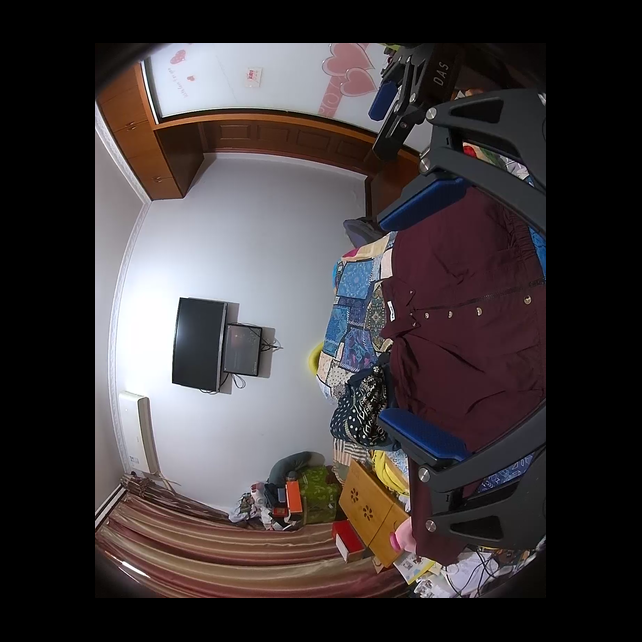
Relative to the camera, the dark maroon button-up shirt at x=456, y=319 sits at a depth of 0.34 m.
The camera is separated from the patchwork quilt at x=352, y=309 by 0.98 m.
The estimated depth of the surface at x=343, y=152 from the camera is 1.74 m.
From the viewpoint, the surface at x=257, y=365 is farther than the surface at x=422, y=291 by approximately 1.16 m.
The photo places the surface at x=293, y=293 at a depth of 1.81 m.
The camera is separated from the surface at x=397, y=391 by 0.48 m.
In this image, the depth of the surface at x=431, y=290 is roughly 0.42 m.
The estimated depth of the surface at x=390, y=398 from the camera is 0.48 m.
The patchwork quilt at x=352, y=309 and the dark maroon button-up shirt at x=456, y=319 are 0.65 m apart.
